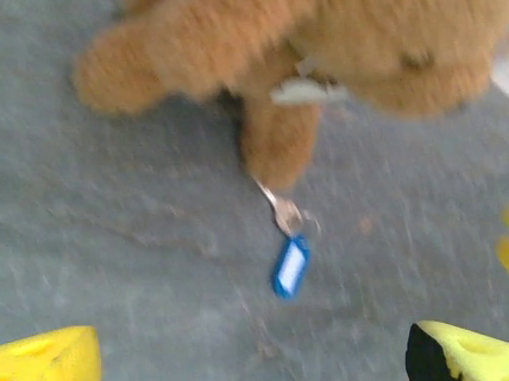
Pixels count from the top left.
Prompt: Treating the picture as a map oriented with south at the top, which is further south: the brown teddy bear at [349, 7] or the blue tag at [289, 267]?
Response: the brown teddy bear

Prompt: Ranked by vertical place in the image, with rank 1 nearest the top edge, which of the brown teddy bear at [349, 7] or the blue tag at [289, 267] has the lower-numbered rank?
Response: the brown teddy bear

